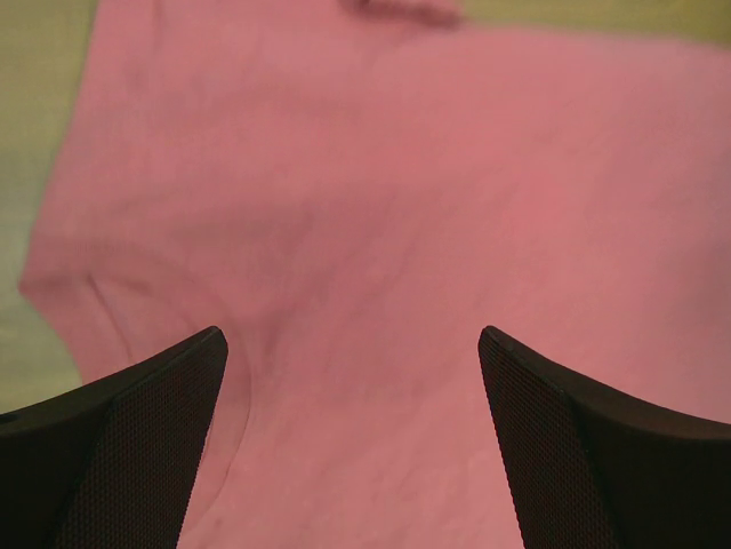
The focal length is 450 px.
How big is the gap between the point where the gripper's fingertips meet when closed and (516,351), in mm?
55

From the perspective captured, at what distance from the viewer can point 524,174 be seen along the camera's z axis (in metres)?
0.31

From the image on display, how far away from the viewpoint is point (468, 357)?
0.31 m

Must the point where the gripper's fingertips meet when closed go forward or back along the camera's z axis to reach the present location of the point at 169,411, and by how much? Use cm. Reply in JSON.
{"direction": "back", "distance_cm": 4.1}

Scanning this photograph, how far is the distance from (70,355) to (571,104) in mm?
352

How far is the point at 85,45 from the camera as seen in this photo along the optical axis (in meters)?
0.22

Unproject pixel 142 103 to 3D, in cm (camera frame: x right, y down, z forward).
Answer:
(-11.8, -9.2, 23.1)

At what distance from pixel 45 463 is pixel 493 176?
0.937ft

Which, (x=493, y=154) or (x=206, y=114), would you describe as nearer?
(x=206, y=114)

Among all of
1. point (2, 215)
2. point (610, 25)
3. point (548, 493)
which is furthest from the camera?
point (610, 25)

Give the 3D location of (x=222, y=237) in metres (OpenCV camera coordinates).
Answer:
(-0.082, -0.024, 0.250)

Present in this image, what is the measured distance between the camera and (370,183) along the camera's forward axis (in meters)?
0.27

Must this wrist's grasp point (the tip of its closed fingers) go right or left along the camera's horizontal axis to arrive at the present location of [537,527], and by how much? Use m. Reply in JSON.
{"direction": "right", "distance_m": 0.044}

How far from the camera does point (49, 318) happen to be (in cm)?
22.8

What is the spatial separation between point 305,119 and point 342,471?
0.22m

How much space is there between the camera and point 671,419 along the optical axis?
7.4cm

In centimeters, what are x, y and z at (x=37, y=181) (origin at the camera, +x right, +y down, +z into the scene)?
(-16.5, -4.9, 22.0)

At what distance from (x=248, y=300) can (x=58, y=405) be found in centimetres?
17.5

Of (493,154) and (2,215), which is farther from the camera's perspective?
(493,154)

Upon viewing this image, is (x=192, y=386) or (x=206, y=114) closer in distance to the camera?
(x=192, y=386)

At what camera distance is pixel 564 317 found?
1.086ft

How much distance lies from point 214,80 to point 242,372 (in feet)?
0.54

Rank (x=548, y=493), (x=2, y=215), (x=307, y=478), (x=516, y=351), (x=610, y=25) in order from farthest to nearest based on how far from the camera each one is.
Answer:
(x=610, y=25)
(x=307, y=478)
(x=2, y=215)
(x=516, y=351)
(x=548, y=493)

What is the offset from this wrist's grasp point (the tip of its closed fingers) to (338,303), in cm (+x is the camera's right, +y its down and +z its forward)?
(-1.2, -0.4, 12.6)

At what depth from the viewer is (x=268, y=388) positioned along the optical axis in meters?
0.27

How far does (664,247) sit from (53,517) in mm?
410

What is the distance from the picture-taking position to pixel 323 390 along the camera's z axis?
0.28 meters
